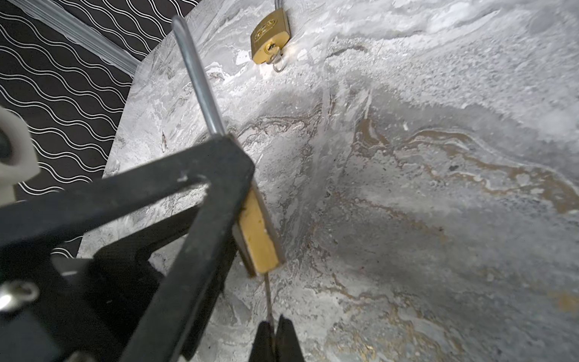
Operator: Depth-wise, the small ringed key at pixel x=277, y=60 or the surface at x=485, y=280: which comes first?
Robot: The surface at x=485, y=280 is closer.
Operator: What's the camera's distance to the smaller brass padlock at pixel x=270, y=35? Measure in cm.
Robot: About 27.4 cm from the camera.
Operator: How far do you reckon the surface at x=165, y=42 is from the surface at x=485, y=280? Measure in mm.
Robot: roughly 676 mm
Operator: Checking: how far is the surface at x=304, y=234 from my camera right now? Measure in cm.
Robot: Looks like 19.1 cm.
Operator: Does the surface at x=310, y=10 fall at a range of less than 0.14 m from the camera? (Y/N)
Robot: N.
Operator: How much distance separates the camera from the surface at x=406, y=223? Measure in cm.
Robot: Around 15.1 cm.
